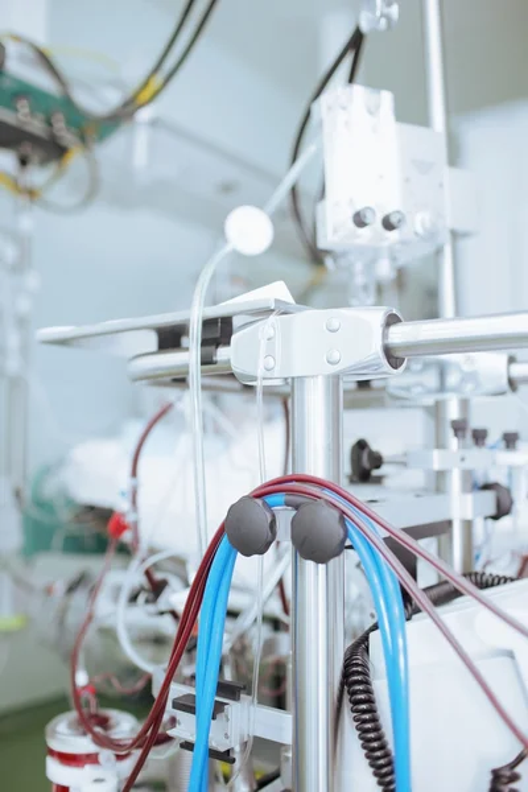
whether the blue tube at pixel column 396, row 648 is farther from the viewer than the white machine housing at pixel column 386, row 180 No.
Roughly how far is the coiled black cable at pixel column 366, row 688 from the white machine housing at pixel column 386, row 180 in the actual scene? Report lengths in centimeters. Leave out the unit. 50.7
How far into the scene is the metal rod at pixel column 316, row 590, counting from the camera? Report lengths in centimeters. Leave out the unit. 77.9
